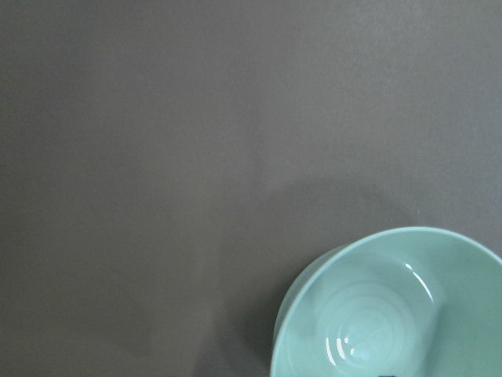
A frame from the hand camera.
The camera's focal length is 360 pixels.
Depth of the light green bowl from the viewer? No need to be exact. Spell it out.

One hundred eighty-six millimetres

